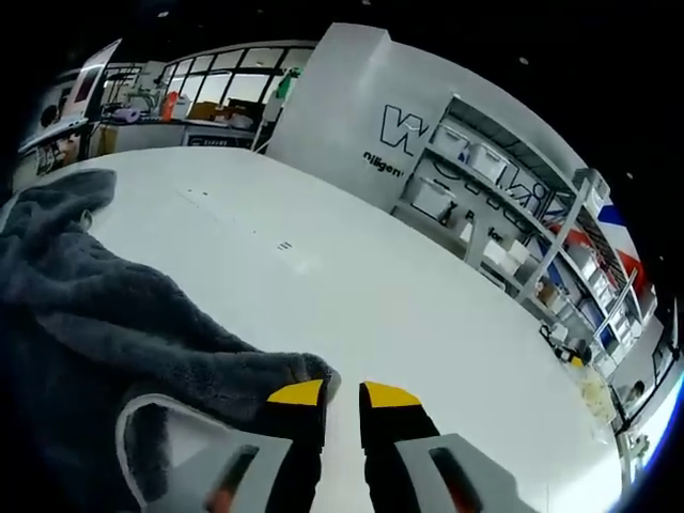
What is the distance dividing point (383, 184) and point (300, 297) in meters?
2.230

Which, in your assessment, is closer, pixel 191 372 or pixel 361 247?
pixel 191 372

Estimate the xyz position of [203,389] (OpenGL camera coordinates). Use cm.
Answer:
(-6.9, -5.7, -8.4)

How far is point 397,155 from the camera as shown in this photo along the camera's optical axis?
2.055m

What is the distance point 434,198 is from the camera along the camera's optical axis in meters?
1.659

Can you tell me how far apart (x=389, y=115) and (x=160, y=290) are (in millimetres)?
2524

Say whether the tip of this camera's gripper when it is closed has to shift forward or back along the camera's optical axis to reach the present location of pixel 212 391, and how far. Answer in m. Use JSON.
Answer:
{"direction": "back", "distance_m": 0.041}

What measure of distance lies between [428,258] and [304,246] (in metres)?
0.349

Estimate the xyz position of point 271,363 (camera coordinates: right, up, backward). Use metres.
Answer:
(-0.042, -0.052, -0.118)

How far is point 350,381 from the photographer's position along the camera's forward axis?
0.171 m

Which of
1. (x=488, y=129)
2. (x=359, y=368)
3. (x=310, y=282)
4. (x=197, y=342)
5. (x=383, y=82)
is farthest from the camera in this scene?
(x=383, y=82)

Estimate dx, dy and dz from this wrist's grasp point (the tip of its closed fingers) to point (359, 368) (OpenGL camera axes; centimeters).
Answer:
(0.2, -2.8, -5.8)

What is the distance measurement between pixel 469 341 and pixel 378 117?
2420 millimetres

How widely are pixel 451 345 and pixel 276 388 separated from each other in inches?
9.65

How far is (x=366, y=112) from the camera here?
1.952 m

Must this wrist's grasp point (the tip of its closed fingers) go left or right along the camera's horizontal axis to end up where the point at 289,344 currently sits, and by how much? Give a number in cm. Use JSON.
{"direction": "left", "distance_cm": 5.7}

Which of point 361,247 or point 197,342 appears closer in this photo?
point 197,342

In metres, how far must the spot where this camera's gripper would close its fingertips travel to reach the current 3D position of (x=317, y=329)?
0.086

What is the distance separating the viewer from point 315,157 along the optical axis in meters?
2.262

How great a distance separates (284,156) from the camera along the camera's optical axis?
2.319m

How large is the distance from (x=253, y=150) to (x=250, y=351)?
260.1 cm

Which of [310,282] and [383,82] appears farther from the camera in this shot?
[383,82]

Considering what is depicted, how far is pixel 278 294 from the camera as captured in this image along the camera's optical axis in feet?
0.725

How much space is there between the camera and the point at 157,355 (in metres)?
0.079

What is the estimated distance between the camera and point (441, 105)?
1.705m

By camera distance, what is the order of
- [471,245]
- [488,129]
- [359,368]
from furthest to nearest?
[488,129]
[471,245]
[359,368]

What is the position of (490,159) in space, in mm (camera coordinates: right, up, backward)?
(1141, 893, -1322)
